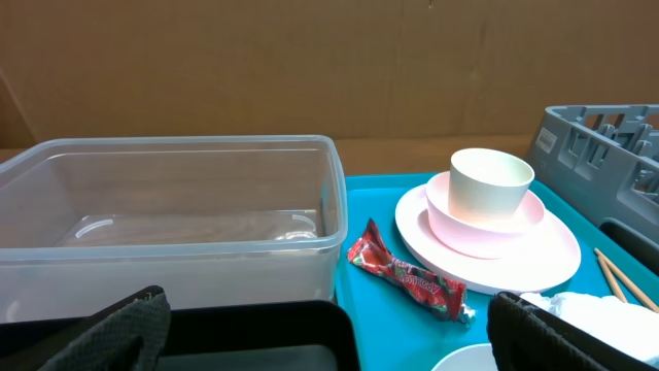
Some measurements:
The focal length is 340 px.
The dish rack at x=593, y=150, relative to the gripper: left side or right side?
right
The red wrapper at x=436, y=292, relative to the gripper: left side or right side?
right
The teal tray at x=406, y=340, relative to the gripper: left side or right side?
right
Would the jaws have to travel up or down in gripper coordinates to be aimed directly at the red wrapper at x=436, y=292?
down
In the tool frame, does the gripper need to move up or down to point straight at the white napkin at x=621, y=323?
down
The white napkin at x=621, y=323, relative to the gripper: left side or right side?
right
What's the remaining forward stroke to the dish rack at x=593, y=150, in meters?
0.301 m
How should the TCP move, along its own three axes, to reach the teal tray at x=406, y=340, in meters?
right: 0.060 m, then down: 0.154 m, then forward: 0.113 m
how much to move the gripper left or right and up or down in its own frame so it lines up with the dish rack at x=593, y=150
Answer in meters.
right: 0.311 m, then down: 0.062 m
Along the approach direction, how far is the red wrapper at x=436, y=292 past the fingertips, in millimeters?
136 mm
